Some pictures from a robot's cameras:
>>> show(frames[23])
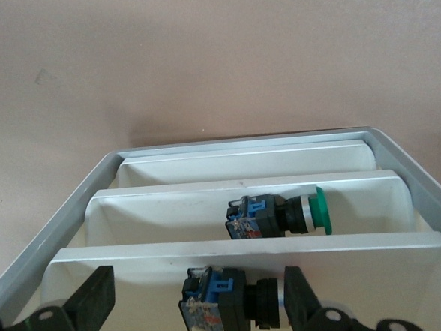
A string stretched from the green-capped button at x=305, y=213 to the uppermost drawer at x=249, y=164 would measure 0.097 m.
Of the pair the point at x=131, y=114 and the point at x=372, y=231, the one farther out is the point at x=131, y=114.
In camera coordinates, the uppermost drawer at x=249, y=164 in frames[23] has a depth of 0.295 m.
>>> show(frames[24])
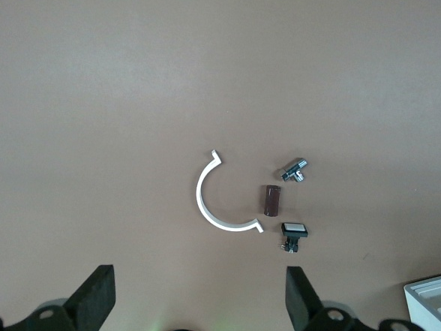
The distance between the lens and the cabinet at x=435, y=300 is 0.604 m.
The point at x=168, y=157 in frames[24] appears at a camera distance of 0.611 m.
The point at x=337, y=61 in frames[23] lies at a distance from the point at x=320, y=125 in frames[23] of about 0.062 m.
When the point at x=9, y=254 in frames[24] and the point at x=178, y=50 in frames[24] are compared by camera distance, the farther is the point at x=9, y=254 in frames[24].
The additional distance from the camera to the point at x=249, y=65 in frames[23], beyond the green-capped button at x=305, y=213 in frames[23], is 0.063 m.
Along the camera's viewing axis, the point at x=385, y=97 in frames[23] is 0.275 m out.
